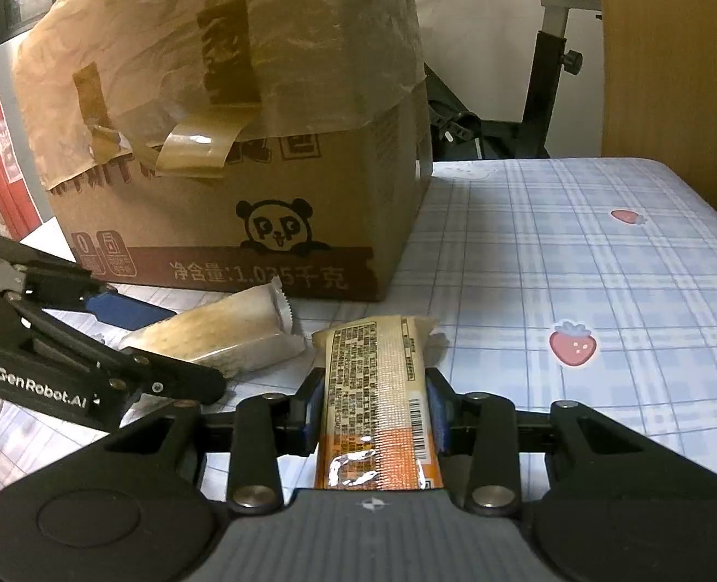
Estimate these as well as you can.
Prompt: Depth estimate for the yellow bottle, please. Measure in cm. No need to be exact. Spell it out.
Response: Not in view

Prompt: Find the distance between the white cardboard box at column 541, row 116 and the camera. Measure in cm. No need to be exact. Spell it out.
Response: Not found

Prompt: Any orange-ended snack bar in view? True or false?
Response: True

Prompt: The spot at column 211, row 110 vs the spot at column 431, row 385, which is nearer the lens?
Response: The spot at column 431, row 385

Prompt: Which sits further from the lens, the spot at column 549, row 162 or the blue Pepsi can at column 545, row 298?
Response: Not found

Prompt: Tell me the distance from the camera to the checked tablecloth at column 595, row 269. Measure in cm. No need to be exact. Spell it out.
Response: Twenty-two centimetres

